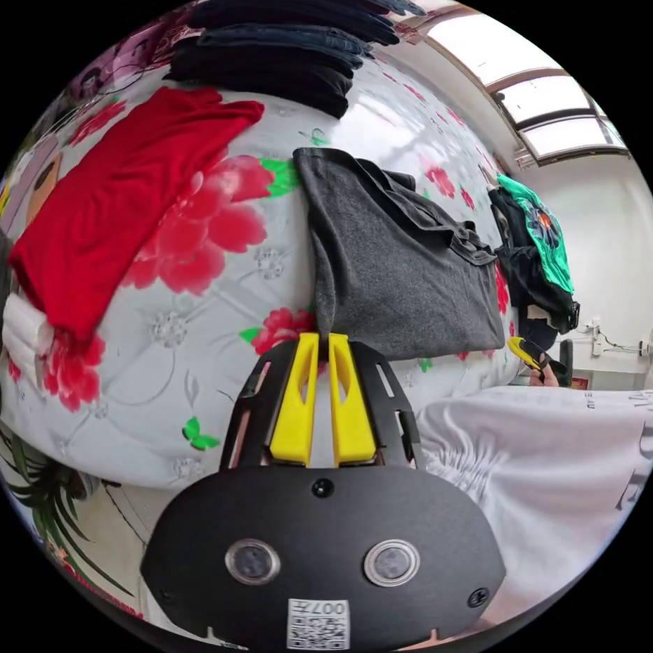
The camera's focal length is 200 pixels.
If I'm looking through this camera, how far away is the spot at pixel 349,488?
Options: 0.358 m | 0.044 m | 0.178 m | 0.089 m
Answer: 0.044 m
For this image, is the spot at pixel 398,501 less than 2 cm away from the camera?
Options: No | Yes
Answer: No
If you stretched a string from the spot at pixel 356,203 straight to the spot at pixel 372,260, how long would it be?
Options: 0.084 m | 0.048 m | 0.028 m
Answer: 0.084 m
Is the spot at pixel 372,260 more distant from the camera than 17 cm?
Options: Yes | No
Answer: Yes
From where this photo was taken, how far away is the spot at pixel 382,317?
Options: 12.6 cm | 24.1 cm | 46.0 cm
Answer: 24.1 cm
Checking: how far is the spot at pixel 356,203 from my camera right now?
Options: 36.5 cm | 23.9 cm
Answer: 23.9 cm
